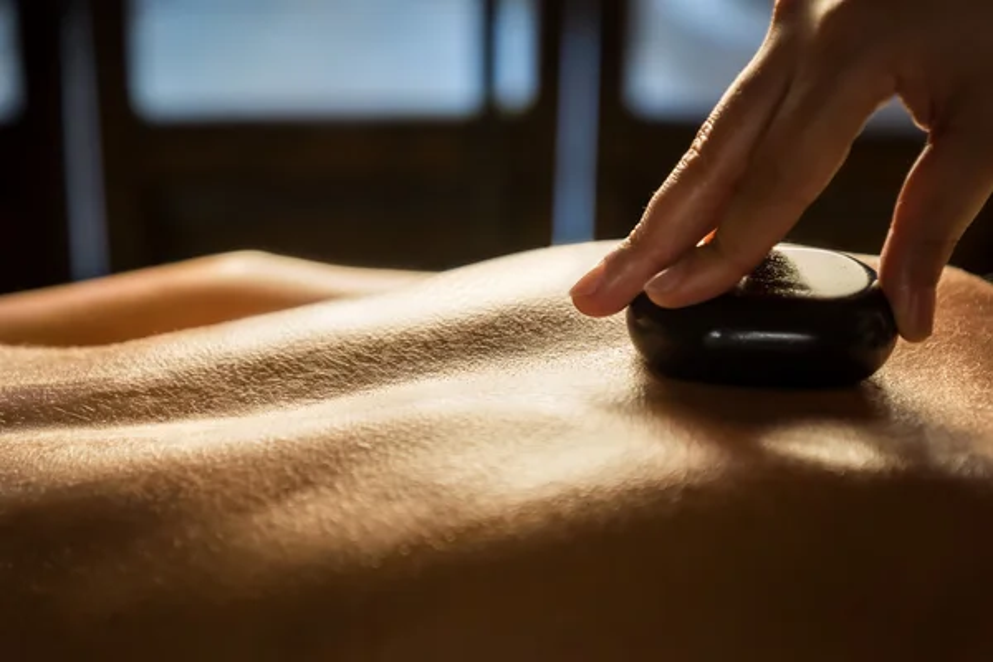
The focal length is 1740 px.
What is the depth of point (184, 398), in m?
0.54
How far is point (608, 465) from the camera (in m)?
0.44
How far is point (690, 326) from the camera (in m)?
0.51
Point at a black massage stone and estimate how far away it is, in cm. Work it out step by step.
Pixel: (777, 326)
Opposite edges: (634, 343), (889, 313)
Apparent size = √((889 − 634)² + (343 − 313)²) = 257 px
Actual size ≈ 7.4 cm
Distance from the camera = focal length × actual size / apparent size = 1740 × 7.4 / 257 = 50.1 cm
